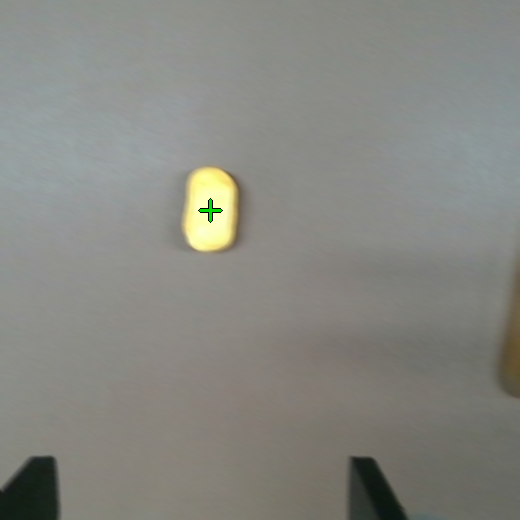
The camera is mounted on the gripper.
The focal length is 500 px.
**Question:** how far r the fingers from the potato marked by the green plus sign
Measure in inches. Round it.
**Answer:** I estimate 16 in.

